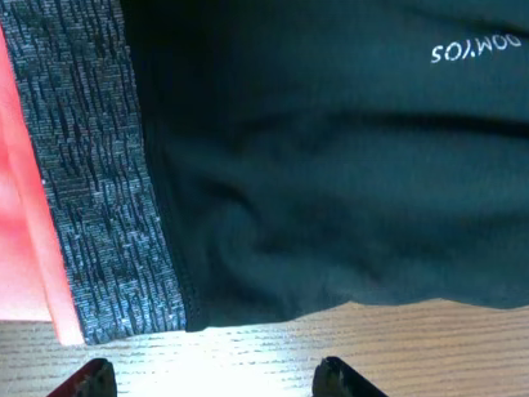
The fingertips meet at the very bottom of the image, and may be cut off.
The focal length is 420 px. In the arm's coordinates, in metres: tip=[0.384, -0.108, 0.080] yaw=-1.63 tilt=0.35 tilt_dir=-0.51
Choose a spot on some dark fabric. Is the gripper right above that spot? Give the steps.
Dark fabric: at (63, 32)
Spot straight below the gripper: (189, 303)
Error right in the picture ≈ -0.039 m
Error up in the picture ≈ 0.090 m
Picture right, in the arm's axes = (cos(yaw), sin(yaw)) = (cos(-1.63), sin(-1.63)) = (-0.059, -0.998)
Picture up, in the arm's axes = (-sin(yaw), cos(yaw)) = (0.998, -0.059)
Move = error right × picture right + error up × picture up = -0.039 × (-0.059, -0.998) + 0.090 × (0.998, -0.059) = (0.092, 0.034) m
Target = tip + move = (0.384, -0.108) + (0.092, 0.034) = (0.476, -0.074) m
Length of the move = √(0.092² + 0.034²) = 0.098 m
Lined up (within 0.02 m)? 0.098 ≥ 0.02, so no
